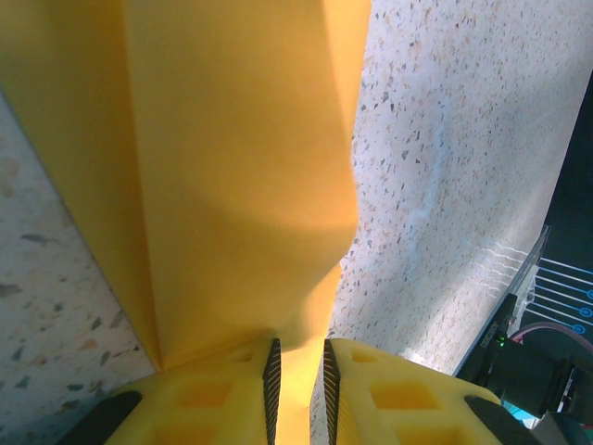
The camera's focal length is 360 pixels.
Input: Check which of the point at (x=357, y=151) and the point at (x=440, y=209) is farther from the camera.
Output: point at (x=440, y=209)
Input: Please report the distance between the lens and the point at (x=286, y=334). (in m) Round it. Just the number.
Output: 0.10
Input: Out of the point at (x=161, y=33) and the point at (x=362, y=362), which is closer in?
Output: point at (x=161, y=33)
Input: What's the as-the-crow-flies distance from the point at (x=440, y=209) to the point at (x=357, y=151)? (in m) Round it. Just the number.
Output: 0.09
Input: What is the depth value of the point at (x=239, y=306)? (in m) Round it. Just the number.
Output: 0.08
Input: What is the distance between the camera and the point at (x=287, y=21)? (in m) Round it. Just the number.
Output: 0.07
